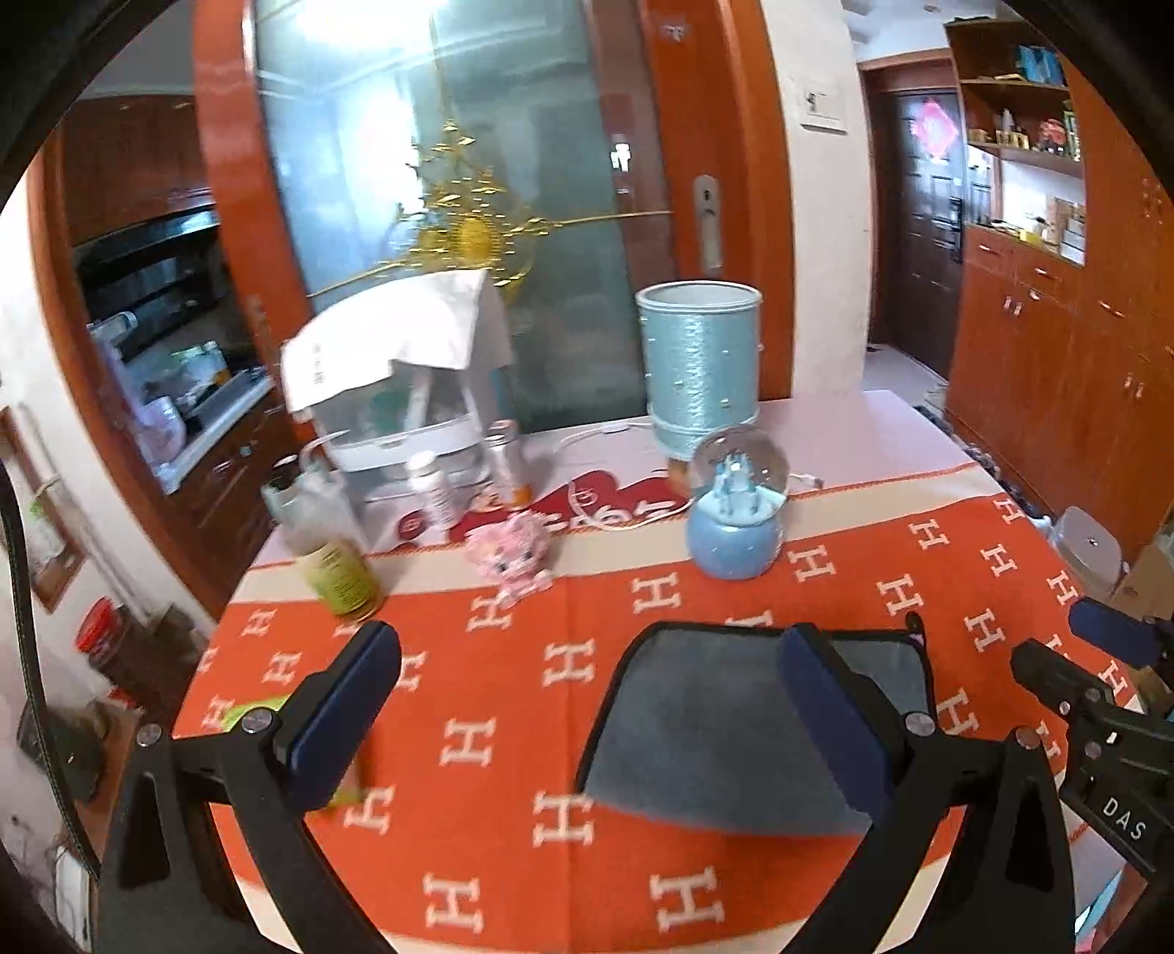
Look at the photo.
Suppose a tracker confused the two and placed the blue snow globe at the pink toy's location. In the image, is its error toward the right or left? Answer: Left
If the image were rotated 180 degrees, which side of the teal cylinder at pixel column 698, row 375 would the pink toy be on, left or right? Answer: Right
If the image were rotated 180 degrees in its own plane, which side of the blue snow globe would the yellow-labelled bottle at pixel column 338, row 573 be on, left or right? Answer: Right
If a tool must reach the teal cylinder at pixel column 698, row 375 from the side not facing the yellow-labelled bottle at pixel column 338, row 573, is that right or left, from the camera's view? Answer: Right
